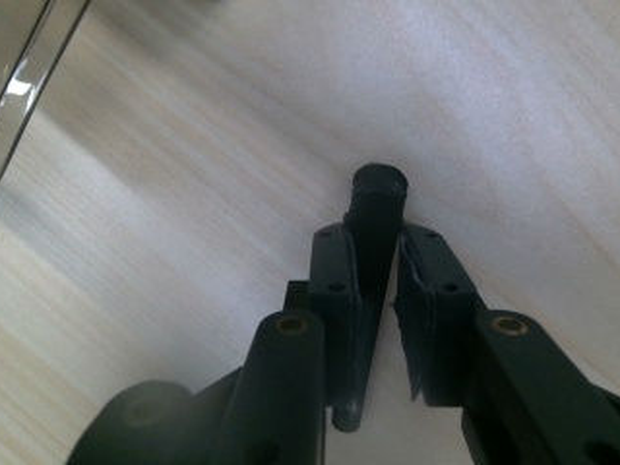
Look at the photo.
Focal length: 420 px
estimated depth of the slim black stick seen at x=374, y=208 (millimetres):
87
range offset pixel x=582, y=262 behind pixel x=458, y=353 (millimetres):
35
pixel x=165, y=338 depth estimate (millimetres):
134
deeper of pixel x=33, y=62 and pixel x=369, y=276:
pixel x=33, y=62
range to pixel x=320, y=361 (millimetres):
61
